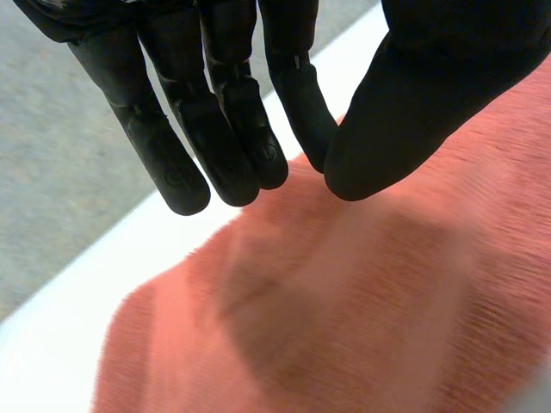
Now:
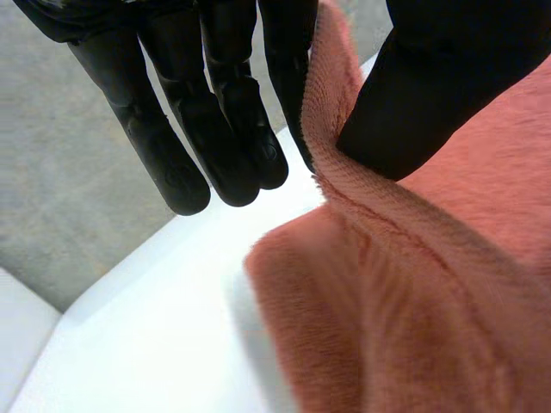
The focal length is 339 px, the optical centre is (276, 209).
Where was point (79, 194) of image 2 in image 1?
out of view
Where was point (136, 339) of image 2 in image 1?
[17, 392]
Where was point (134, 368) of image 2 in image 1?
out of view
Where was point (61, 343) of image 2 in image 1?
out of view
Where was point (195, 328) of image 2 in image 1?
[66, 379]
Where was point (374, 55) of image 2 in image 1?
hidden
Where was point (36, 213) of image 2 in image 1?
out of view
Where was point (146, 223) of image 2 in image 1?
[54, 259]
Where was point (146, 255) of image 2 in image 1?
[50, 294]
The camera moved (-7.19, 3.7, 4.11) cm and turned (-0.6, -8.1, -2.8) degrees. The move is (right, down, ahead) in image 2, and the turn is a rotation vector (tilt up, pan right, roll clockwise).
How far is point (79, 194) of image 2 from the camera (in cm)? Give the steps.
Match in image 1: out of view, so can't triangulate
Estimated depth ≈ 50.6 cm
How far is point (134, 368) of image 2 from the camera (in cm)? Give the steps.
Match in image 1: out of view, so can't triangulate
Estimated depth ≈ 24.4 cm
